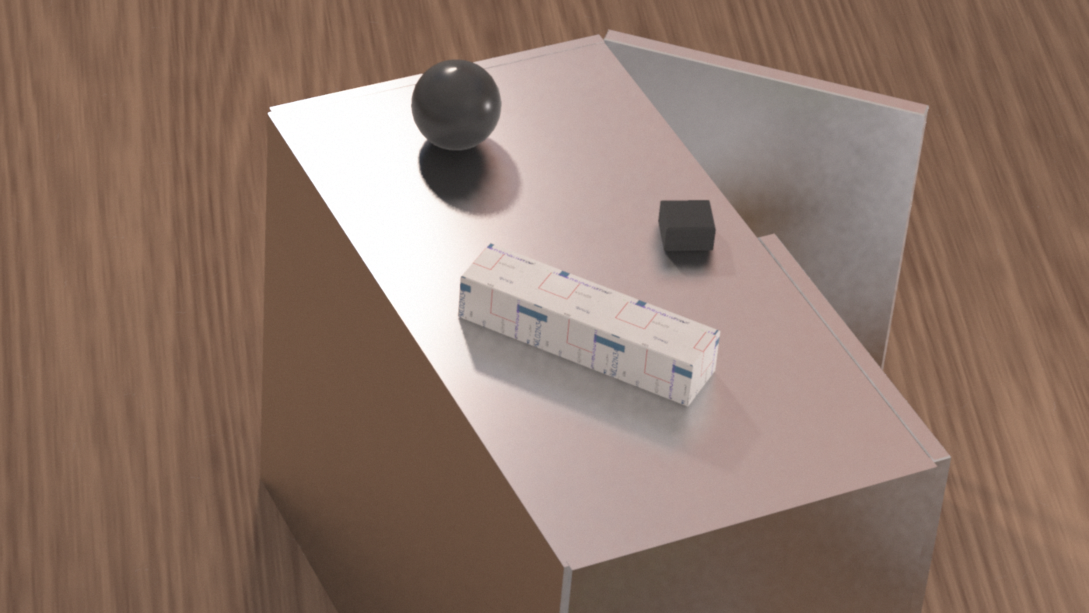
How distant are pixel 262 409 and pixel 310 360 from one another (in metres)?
0.16

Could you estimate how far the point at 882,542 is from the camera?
2.40 m

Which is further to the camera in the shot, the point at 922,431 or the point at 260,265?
the point at 260,265

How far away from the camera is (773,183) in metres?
2.76

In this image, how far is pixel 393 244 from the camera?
2.52 meters

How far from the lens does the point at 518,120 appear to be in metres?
2.64

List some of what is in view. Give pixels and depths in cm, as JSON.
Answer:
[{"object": "box", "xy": [589, 324], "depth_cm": 240.9}, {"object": "ball", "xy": [456, 104], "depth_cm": 256.1}]

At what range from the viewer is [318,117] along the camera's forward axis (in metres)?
2.63

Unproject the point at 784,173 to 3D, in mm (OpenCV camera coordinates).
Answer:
(187, -103, 2755)

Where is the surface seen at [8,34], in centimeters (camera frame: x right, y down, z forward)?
(-50.1, -25.4, 330.2)

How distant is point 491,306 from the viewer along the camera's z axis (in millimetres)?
2442

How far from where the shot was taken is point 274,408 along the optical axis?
109.61 inches

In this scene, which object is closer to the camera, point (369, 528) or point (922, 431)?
point (922, 431)

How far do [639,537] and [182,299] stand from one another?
2.715ft

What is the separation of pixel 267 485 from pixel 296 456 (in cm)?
9.9

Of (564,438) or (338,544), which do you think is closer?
(564,438)

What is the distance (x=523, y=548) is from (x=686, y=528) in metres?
0.11

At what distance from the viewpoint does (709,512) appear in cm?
233.0
